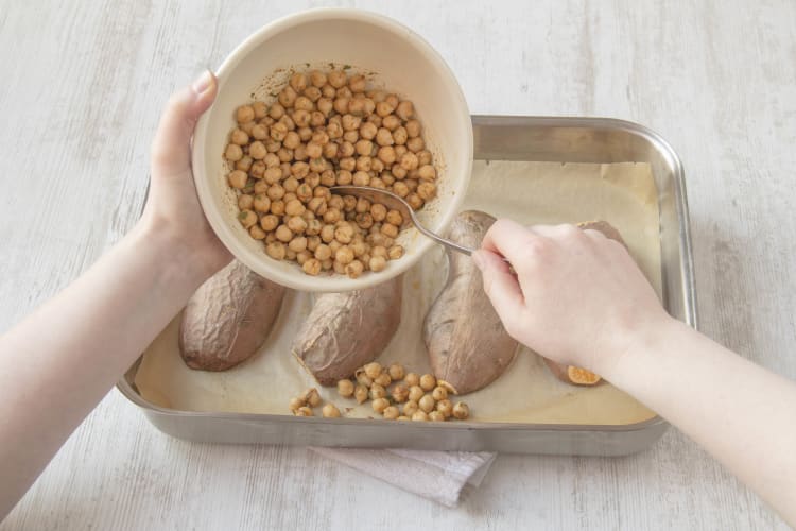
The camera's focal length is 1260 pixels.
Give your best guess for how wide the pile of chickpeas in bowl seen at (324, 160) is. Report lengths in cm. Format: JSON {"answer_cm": 13.4}
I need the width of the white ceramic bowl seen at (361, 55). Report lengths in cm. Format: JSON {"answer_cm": 17.5}
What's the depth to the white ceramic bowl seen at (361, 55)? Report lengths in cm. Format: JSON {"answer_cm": 81.0}
